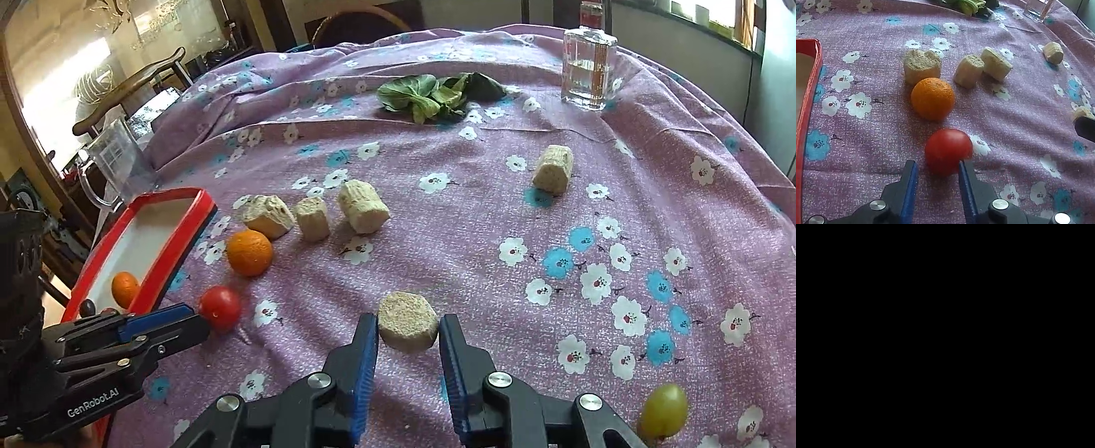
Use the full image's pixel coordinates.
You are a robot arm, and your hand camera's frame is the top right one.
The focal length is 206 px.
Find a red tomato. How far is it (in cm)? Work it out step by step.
Position in the image: (947, 152)
Edges: (924, 152), (972, 152)
Span in the image = 972 - 924 = 48 px
Real span ≈ 3.2 cm
Depth = focal length * real span / span in the image = 206 * 3.2 / 48 = 13.7 cm
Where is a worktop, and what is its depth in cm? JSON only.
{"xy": [875, 25], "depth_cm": 23.8}
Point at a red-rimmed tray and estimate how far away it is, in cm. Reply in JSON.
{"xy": [802, 119], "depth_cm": 11.4}
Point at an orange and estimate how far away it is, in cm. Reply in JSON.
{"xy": [933, 98], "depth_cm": 15.5}
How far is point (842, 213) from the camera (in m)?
0.11
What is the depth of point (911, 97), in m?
0.16
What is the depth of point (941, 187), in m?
0.14
